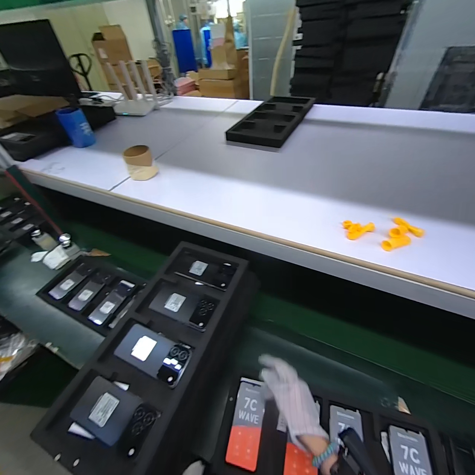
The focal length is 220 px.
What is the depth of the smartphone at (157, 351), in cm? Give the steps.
Edges: (124, 335), (185, 369)
Actual size parallel to the image plane: about 14.7 cm
Size in the image = sqrt((185 - 124)^2 + (369 - 335)^2) = 70 px
Distance from the camera = focal length * actual size / size in the image = 220 * 14.7 / 70 = 46.2 cm
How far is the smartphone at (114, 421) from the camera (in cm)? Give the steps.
Edges: (79, 399), (146, 438)
Actual size parallel to the image plane: about 14.1 cm
Size in the image = sqrt((146 - 79)^2 + (438 - 399)^2) = 78 px
Distance from the camera = focal length * actual size / size in the image = 220 * 14.1 / 78 = 39.8 cm
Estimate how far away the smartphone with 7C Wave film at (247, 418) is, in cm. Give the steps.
Edges: (257, 380), (240, 468)
Actual size parallel to the image plane: about 22.4 cm
Size in the image = sqrt((257 - 240)^2 + (468 - 380)^2) = 90 px
Distance from the camera = focal length * actual size / size in the image = 220 * 22.4 / 90 = 54.8 cm
